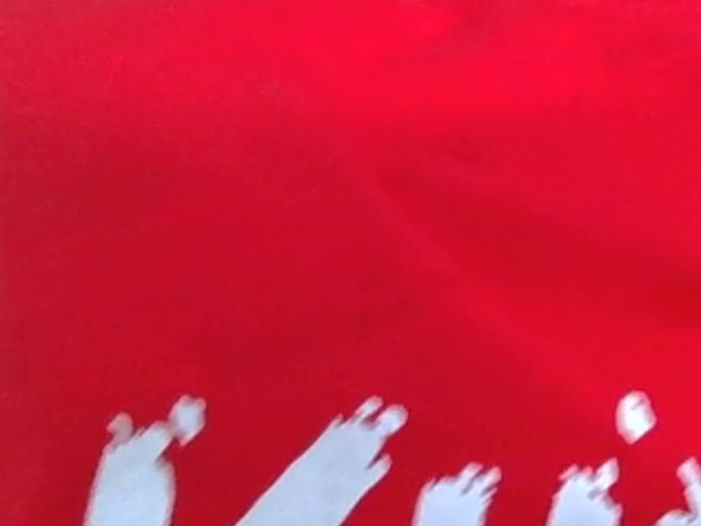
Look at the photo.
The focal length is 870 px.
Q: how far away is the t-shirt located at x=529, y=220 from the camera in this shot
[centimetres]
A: 12.3 cm.
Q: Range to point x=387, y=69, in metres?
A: 0.137 m.
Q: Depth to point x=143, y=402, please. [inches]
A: 4.5 in.
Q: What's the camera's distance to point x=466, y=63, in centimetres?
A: 13.7 cm.
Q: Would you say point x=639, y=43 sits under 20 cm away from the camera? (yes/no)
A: Yes.
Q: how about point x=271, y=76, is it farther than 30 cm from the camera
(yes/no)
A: No.
